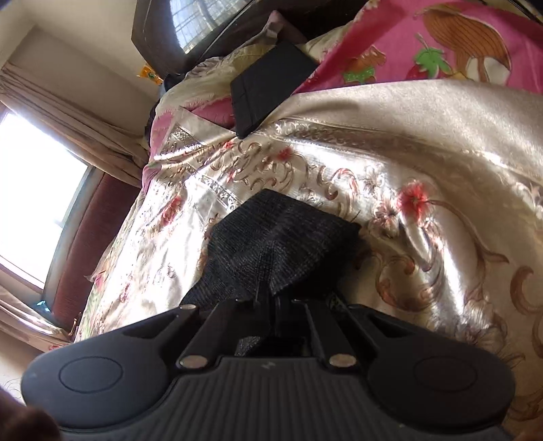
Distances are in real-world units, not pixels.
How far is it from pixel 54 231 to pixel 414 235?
2.72 meters

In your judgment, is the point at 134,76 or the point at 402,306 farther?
the point at 134,76

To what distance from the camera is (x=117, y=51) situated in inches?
50.15

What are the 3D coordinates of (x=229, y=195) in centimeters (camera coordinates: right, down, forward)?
(-4.8, -4.3, 31.6)

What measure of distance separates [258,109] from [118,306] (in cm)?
58.3

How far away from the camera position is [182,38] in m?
0.72

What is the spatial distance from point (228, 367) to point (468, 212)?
11.7cm

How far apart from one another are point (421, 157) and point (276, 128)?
0.664 feet

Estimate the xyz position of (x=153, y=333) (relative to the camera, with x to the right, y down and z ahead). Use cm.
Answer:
(-3.5, 3.2, 6.9)

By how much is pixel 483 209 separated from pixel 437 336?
0.233ft

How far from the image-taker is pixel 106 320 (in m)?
0.61

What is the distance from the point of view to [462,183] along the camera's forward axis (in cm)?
10.0

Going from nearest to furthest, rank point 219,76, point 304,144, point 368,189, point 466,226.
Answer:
point 466,226 → point 368,189 → point 304,144 → point 219,76

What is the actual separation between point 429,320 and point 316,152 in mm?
174

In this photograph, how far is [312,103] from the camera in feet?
0.84

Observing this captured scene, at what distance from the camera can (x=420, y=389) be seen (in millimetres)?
42

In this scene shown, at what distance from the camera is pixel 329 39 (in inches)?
11.39

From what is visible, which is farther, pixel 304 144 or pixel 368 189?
pixel 304 144

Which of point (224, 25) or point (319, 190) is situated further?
point (224, 25)

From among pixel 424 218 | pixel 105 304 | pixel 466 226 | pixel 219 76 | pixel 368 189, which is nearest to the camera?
pixel 466 226

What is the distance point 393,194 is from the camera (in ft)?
0.45

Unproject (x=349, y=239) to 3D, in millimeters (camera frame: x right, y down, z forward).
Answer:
(45, 5, 134)

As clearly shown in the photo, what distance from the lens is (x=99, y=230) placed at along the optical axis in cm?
182.0
